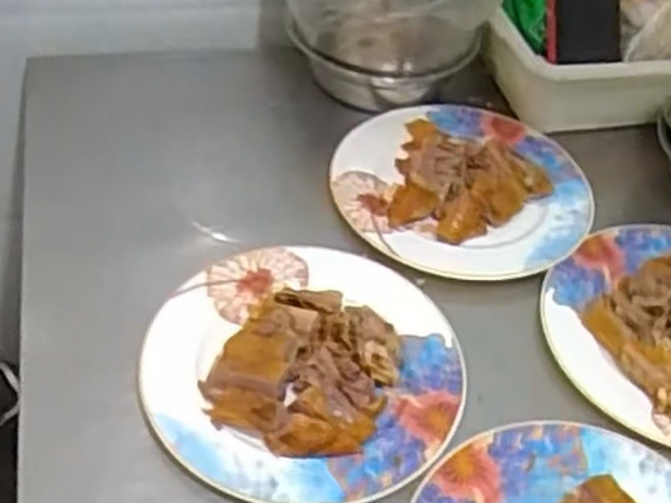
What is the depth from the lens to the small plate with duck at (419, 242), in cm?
91.5
